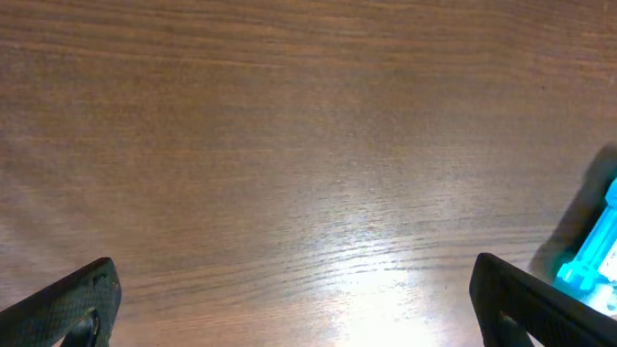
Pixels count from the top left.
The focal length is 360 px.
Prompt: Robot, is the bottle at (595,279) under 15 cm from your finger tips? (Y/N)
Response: N

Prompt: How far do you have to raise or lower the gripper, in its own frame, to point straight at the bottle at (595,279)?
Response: 17.7 cm down

